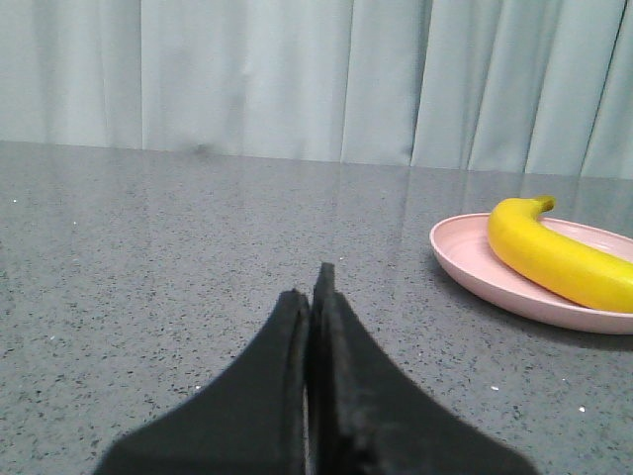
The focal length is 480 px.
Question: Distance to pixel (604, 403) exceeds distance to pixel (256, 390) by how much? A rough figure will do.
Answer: 7 inches

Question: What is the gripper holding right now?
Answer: Nothing.

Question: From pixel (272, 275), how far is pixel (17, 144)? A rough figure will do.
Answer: 24 inches

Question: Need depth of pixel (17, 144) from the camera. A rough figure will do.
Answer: 30 inches

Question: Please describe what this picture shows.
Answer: A yellow banana lies on a pink plate at the right of a grey speckled surface, with a dark gripper in the foreground and a pale ridged backdrop behind.

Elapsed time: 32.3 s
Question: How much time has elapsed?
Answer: 32.3 seconds have elapsed.

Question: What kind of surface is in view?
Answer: A grey speckled countertop.

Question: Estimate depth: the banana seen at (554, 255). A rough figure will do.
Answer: 14 inches

